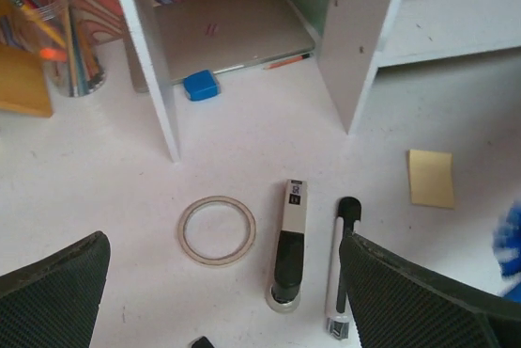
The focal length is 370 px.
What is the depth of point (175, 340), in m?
0.387
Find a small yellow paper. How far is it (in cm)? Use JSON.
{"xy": [431, 181], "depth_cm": 46.0}
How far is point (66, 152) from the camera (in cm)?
53.0
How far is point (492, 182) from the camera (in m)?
0.459
